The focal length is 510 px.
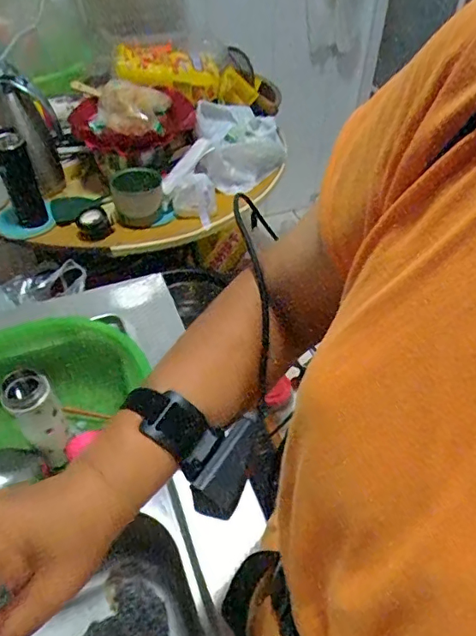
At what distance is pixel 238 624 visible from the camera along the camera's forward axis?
415mm

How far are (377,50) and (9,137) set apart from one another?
46.57 inches

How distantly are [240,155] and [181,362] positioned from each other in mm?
755

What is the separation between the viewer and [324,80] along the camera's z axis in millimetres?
1544

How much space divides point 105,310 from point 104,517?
600 millimetres

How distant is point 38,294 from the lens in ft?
3.186

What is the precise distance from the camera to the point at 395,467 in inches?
9.29

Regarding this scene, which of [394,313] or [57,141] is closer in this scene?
[394,313]

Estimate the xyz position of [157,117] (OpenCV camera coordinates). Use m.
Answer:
(-0.153, -0.383, 0.977)

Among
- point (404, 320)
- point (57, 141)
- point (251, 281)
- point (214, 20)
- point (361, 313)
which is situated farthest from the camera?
point (214, 20)

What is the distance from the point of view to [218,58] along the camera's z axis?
110.4 centimetres

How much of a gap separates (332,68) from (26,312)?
1.179m

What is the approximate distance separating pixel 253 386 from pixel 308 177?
1442 millimetres

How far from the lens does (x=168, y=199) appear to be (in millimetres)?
994

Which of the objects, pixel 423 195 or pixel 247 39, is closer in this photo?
pixel 423 195

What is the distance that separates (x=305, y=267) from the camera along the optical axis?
0.384m

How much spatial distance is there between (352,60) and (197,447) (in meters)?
1.512

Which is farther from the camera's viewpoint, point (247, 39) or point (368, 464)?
point (247, 39)

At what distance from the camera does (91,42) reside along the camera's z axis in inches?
43.99

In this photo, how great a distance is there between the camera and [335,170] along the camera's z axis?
0.328 m

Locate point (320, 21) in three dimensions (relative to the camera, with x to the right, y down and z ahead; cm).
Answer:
(23.1, -82.7, 142.4)

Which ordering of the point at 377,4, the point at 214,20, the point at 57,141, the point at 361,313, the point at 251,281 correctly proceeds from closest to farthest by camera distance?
1. the point at 361,313
2. the point at 251,281
3. the point at 57,141
4. the point at 214,20
5. the point at 377,4

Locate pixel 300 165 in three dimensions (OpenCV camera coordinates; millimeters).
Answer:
(206, -506, 1686)
